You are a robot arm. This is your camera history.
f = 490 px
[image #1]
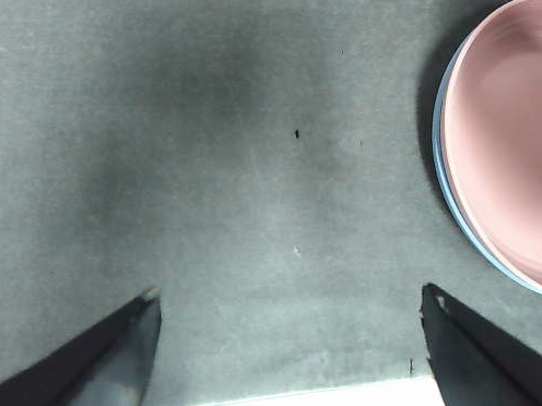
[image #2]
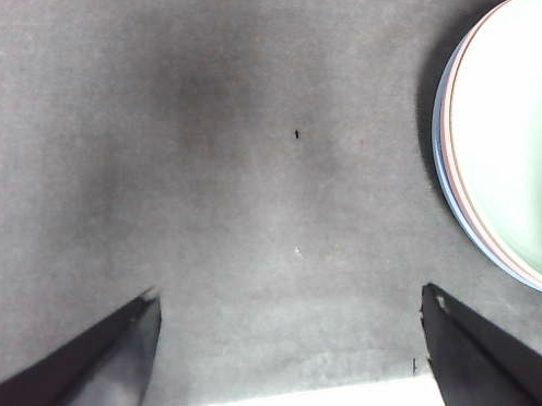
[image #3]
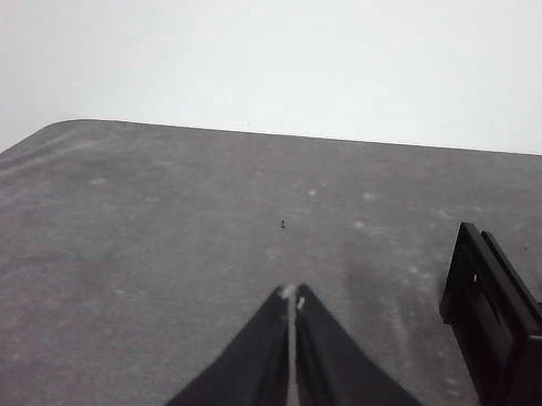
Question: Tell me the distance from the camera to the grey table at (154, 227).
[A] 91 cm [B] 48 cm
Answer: [B]

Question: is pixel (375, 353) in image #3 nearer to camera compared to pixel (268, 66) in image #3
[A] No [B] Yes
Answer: [B]

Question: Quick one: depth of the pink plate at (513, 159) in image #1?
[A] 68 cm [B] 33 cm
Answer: [B]

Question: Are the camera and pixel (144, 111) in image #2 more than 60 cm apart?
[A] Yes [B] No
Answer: [B]

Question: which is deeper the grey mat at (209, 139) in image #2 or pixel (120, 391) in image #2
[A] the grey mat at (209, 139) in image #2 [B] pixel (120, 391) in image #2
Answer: [A]

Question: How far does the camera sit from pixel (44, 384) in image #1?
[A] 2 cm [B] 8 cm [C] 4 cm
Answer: [B]

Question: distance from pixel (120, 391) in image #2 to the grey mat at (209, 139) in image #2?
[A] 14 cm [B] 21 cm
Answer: [B]

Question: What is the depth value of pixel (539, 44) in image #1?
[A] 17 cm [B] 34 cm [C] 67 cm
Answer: [B]

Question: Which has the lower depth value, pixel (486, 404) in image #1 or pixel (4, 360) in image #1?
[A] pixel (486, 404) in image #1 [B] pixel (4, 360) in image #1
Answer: [A]

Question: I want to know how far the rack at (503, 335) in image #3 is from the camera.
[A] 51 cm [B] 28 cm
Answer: [B]

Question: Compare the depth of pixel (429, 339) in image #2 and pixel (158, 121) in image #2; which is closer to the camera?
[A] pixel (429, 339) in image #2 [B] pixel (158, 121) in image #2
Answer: [A]

